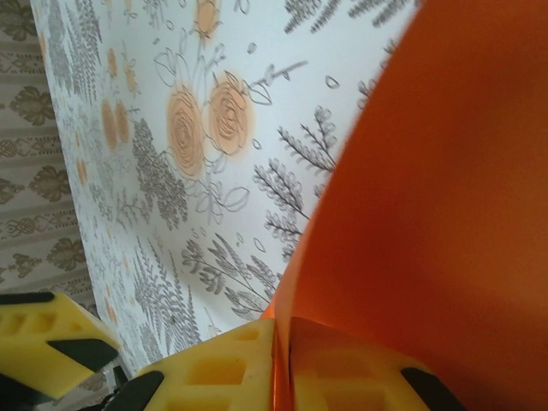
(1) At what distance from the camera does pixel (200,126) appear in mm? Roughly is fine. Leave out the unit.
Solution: 142
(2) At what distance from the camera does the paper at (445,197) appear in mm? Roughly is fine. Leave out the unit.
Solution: 65
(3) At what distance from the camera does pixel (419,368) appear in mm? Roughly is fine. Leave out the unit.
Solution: 62
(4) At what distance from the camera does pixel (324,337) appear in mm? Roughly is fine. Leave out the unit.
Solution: 76
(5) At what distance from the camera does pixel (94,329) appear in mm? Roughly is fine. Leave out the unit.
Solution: 140
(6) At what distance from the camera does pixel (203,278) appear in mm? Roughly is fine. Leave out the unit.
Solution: 174
